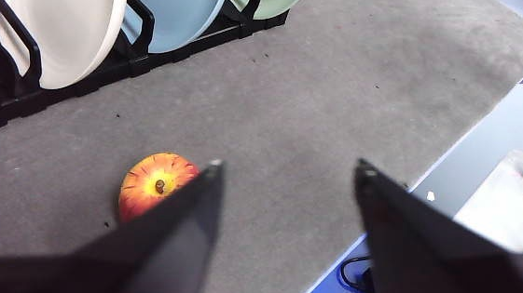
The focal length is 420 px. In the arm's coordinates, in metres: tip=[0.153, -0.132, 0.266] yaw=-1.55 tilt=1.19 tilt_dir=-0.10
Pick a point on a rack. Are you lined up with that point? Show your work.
Rack: pixel (15, 95)
Going straight down, the gripper lands: below the image
Offset right in the image ~ -0.207 m
Offset up in the image ~ 0.214 m
Image right, in the arm's axes = (cos(yaw), sin(yaw)) = (cos(-1.55), sin(-1.55)) = (0.021, -1.000)
Image up, in the arm's axes = (-sin(yaw), cos(yaw)) = (1.000, 0.021)
Move = offset right * image right + offset up * image up = -0.207 * (0.021, -1.000) + 0.214 * (1.000, 0.021) = (0.210, 0.211) m
Goal = tip + move = (0.153, -0.132) + (0.210, 0.211) = (0.363, 0.079) m
Length of the move = sqrt(0.210**2 + 0.211**2) = 0.298 m
Lined up (within 0.02 m)? 0.298 >= 0.02, so no
